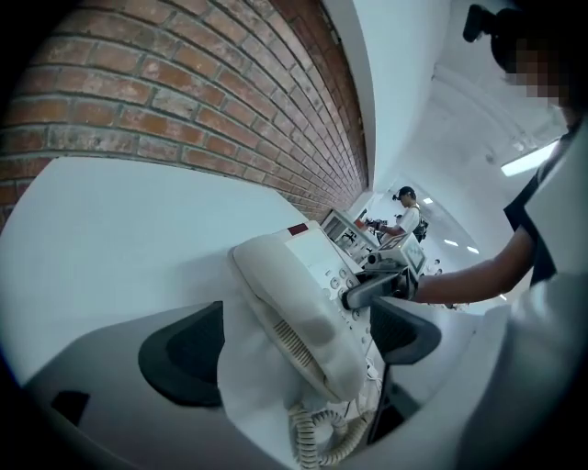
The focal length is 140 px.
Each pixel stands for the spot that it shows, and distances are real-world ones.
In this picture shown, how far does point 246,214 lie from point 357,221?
1719 millimetres

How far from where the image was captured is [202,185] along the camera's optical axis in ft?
1.11

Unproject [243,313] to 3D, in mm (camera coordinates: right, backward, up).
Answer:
(-73, -176, -116)

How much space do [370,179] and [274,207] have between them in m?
1.95

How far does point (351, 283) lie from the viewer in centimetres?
19.9

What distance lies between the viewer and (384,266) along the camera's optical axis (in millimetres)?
217

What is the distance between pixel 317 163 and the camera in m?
0.81

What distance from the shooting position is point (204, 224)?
0.852 feet

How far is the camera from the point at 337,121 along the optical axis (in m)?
0.64

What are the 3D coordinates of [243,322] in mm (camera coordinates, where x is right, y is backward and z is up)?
(-69, -163, -122)

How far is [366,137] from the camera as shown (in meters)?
0.88

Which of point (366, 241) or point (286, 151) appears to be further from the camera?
point (366, 241)

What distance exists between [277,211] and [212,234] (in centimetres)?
28.0

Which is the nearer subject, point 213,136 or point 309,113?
point 213,136

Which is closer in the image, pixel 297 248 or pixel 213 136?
pixel 297 248

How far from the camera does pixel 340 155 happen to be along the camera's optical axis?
3.072 ft

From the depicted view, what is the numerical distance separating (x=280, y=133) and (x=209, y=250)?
50.6 cm

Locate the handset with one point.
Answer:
(302, 322)
